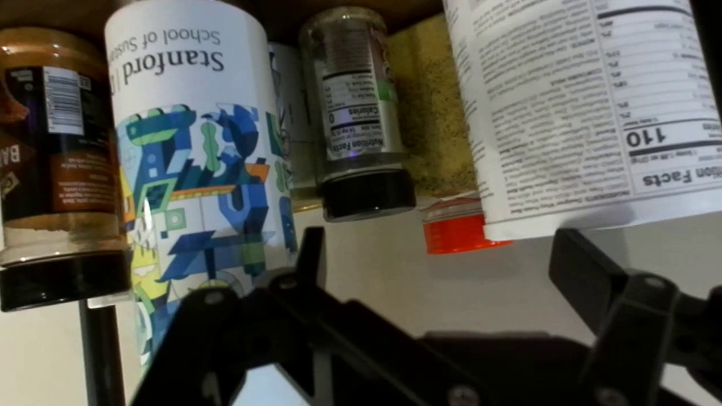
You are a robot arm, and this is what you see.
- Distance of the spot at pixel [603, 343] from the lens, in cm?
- ~8.4 cm
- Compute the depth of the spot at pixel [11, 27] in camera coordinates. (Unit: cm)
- ~20.9 cm
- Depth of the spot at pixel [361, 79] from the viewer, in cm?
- ~23.5 cm
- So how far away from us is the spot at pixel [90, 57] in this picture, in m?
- ~0.229 m
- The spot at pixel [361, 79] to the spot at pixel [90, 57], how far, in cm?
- ~14.9 cm
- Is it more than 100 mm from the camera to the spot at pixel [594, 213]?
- yes
